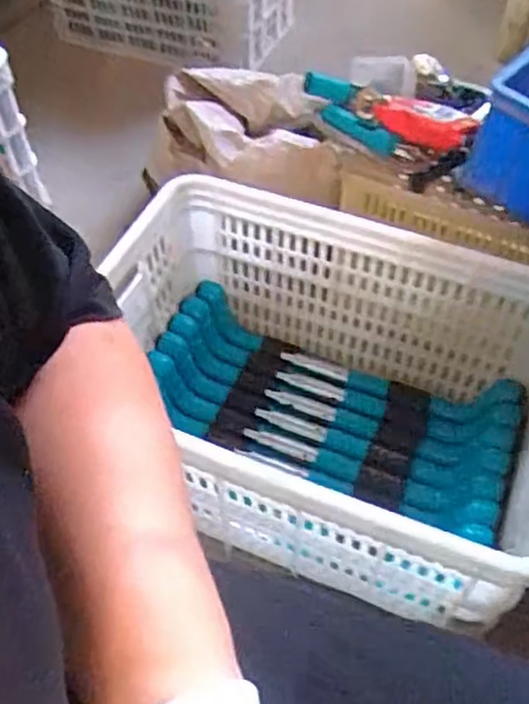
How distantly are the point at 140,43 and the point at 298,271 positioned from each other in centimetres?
91.3

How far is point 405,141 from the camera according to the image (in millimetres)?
867

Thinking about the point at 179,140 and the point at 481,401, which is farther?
the point at 179,140

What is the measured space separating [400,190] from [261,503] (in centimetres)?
46.2

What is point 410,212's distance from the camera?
0.914 metres

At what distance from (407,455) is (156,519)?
66.9cm

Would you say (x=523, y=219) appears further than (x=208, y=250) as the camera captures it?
No

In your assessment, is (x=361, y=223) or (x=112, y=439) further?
(x=361, y=223)

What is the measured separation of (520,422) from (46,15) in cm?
150.5

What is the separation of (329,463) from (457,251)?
31.9 cm

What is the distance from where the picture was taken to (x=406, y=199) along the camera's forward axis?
3.000 feet

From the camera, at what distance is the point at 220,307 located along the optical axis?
1002 mm

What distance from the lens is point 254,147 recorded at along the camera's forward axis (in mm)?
978

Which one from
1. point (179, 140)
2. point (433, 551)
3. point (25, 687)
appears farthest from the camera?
point (179, 140)

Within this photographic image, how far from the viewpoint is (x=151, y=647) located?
0.241 m

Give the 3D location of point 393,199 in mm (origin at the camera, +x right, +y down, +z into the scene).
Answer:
(177, -209, 923)

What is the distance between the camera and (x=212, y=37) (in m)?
1.414

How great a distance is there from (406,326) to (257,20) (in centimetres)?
83.0

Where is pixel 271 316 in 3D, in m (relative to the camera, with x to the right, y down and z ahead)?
(0.011, -0.053, 1.005)

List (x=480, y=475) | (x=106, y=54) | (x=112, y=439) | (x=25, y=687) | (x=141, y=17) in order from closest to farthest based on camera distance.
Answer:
(x=25, y=687) < (x=112, y=439) < (x=480, y=475) < (x=141, y=17) < (x=106, y=54)

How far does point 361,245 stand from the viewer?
2.713ft

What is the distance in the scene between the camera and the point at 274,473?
2.044ft

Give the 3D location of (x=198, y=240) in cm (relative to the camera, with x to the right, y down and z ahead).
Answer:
(-9.1, -15.4, 93.6)
